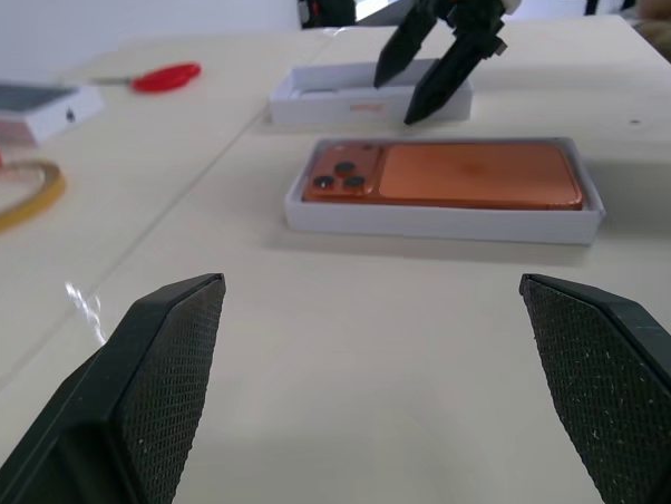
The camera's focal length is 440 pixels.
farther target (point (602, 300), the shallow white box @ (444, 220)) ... shallow white box @ (444, 220)
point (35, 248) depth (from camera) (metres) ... 0.290
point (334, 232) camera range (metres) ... 0.271
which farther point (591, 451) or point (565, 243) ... point (565, 243)
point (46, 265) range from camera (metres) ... 0.272
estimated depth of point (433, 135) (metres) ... 0.360
